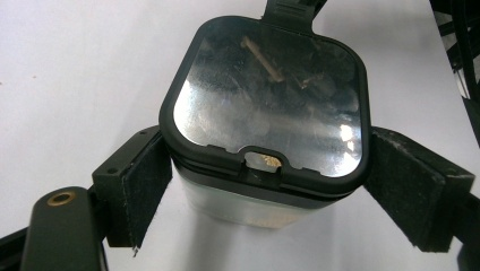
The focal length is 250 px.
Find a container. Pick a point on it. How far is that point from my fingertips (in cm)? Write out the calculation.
Where the fingertips would meet: at (261, 139), depth: about 11.2 cm
Container: at (265, 119), depth: about 7.9 cm
Ahead = object depth - fingertip depth = 7.9 - 11.2 = -3.3 cm
Right of the fingertips: about -0.2 cm
Down from the fingertips: about -0.7 cm
Total distance = sqrt(ahead^2 + right^2 + down^2) = sqrt((-3.3)^2 + (-0.2)^2 + (-0.7)^2) = 3.4 cm
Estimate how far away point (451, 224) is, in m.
0.07
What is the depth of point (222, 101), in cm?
8.0
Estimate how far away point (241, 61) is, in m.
0.09
